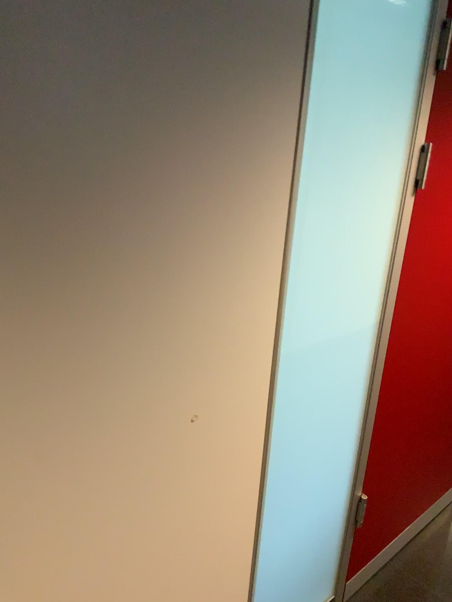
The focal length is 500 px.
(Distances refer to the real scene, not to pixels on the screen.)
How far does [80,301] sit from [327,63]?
69 centimetres

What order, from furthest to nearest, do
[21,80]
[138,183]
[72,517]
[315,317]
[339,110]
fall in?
[315,317] > [339,110] > [72,517] > [138,183] > [21,80]

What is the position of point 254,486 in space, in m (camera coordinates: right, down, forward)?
(0.07, 0.48, 1.26)

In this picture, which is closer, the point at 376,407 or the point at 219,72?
the point at 219,72

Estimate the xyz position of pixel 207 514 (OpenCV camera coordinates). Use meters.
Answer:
(-0.04, 0.51, 1.15)

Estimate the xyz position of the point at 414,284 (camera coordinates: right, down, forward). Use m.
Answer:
(0.58, -0.03, 1.52)

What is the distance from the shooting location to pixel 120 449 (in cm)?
92

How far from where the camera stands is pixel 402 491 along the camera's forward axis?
200 cm

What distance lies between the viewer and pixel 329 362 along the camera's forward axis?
4.43 feet

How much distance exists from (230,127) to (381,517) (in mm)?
1650

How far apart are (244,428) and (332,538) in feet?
2.55

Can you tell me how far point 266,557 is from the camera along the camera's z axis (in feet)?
4.54

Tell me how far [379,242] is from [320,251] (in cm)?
26

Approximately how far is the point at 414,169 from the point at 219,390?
820 mm

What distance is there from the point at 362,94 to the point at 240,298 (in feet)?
1.81

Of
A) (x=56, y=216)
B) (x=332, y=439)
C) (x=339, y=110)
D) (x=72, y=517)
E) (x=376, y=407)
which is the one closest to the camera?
(x=56, y=216)

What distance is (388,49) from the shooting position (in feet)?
3.80

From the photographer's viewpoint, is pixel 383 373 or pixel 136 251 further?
pixel 383 373

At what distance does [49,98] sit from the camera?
666 millimetres

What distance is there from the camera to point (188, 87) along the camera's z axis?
0.81 meters

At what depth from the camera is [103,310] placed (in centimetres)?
81

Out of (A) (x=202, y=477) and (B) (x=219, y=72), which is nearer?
(B) (x=219, y=72)

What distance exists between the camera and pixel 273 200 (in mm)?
1012
